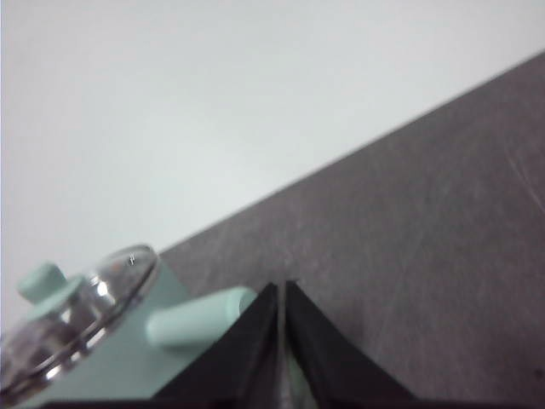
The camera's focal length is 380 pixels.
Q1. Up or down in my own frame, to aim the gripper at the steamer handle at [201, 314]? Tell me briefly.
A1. Move down.

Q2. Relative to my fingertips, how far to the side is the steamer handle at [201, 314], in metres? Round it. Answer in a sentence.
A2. Measured left/right from the fingertips, the steamer handle at [201, 314] sits 0.05 m left.

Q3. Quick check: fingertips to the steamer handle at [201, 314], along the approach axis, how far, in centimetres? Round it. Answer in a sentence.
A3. The steamer handle at [201, 314] lies ahead of the gripper tips, along the gripper axis, by 10 cm.

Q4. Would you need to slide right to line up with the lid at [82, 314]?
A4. No

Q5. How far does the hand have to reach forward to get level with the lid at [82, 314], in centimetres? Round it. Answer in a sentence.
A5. The axial distance from the jaws to the lid at [82, 314] is 13 cm.

